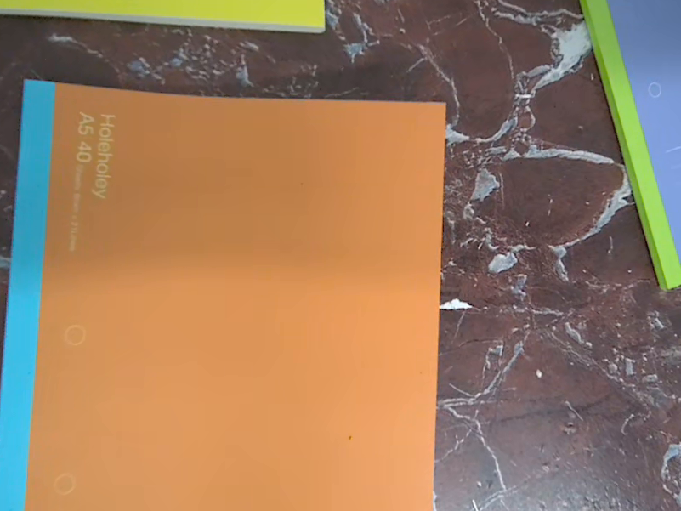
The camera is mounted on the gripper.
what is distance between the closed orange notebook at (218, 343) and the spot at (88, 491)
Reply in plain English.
The distance of the closed orange notebook at (218, 343) from the spot at (88, 491) is about 6.3 centimetres.

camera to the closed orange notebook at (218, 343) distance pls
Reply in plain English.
The closed orange notebook at (218, 343) appears at a camera distance of 21.3 centimetres.

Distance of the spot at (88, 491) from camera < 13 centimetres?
No

